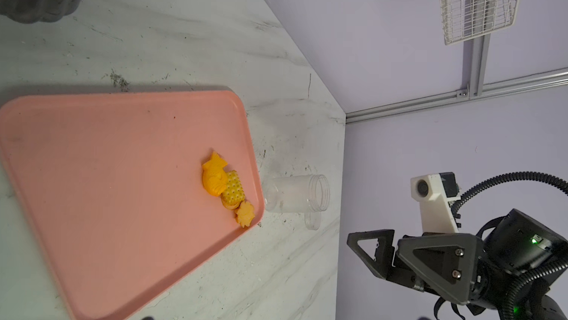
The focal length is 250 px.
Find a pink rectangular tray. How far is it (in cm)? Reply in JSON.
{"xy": [103, 157], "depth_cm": 27.0}
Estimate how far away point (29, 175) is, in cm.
22.1
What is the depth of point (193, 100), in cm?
36.8
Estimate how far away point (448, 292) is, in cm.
24.9
